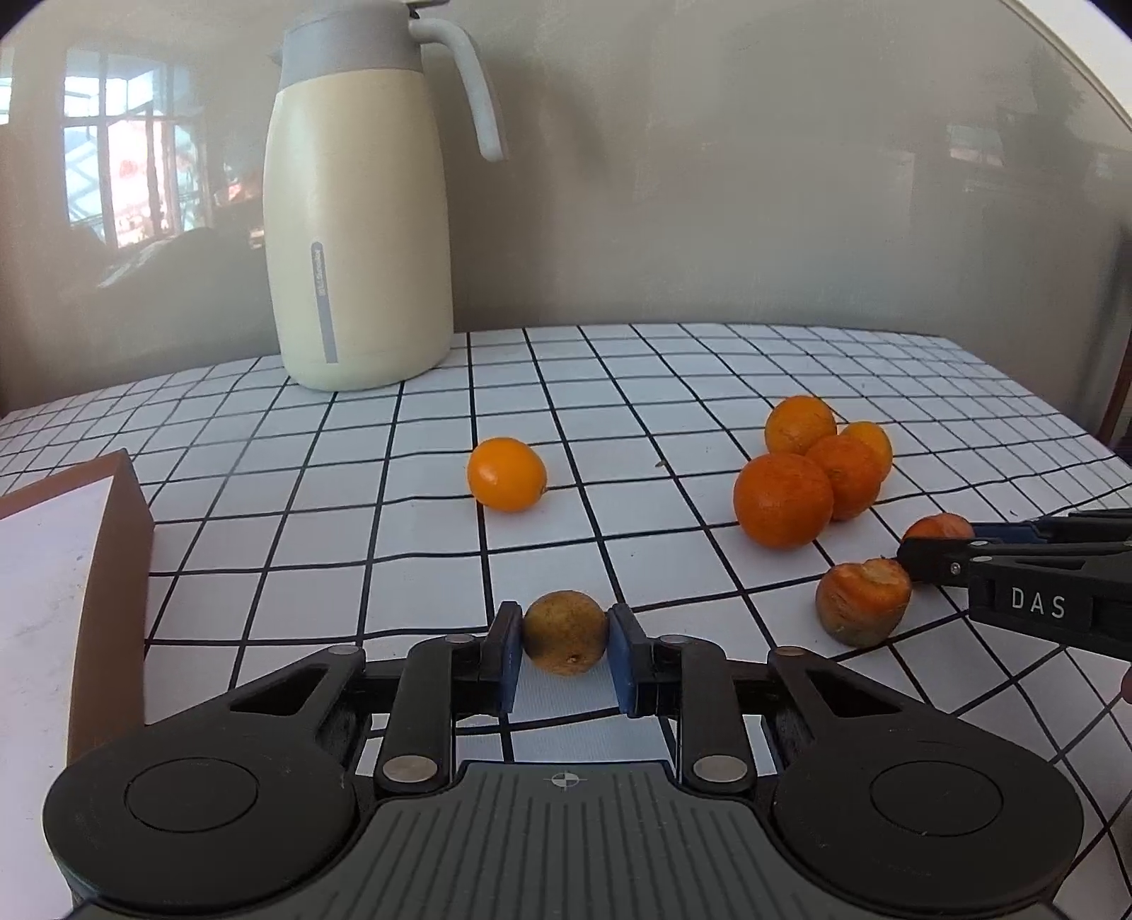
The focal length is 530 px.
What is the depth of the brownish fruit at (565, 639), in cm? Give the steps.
True size ≈ 2.3 cm
Edges: (565, 590), (565, 676)
Apparent size = 676 − 590 = 86 px
Depth = focal length × true size / apparent size = 530 × 2.3 / 86 = 14.2 cm
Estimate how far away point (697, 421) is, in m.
0.306
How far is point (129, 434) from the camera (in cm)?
29.3
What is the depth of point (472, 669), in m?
0.099
